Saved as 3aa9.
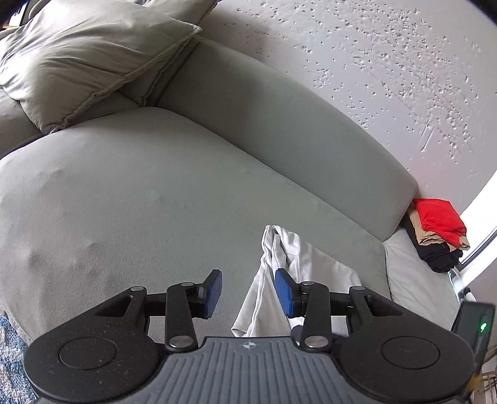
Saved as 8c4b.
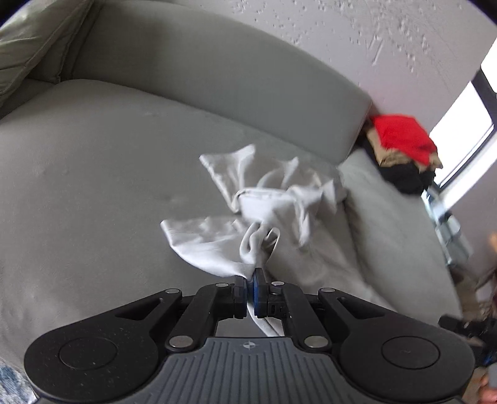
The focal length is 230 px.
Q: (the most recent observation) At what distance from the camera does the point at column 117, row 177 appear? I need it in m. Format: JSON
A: {"value_m": 0.27}
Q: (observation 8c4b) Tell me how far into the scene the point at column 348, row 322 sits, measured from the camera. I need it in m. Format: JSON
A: {"value_m": 0.07}
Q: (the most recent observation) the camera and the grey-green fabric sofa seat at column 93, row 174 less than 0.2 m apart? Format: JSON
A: {"value": false}
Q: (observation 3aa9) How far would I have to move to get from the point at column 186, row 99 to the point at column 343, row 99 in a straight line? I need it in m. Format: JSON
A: {"value_m": 0.51}
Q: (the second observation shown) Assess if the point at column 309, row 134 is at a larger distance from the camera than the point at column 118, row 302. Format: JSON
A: {"value": true}
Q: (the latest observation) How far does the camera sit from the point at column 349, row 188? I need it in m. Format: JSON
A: {"value_m": 0.55}
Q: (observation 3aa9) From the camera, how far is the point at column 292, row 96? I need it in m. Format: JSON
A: {"value_m": 0.59}
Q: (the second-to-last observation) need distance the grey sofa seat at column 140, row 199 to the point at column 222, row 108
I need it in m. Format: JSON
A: {"value_m": 0.44}
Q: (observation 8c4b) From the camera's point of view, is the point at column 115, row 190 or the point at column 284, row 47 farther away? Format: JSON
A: {"value": "point at column 284, row 47"}
